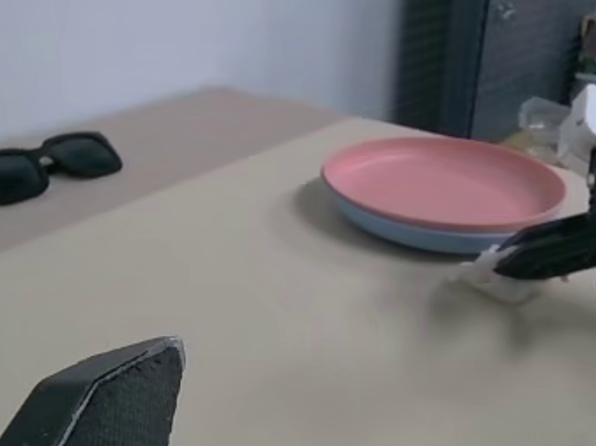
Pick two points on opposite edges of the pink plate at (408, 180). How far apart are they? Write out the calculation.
Physical span ≈ 19.3 cm
Endpoints: (322, 172), (565, 195)
Span in the image = √((565 − 322)² + (195 − 172)²) = 244 px
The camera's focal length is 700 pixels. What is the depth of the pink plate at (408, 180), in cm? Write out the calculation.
Depth = focal length × physical span / span in the image = 700 × 19.3 / 244 = 55.4 cm
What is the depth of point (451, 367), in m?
0.376
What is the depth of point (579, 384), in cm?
36.9
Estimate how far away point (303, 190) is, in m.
0.591
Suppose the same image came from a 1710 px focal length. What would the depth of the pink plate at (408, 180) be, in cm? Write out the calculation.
Depth = focal length × physical span / span in the image = 1710 × 19.3 / 244 = 135.3 cm
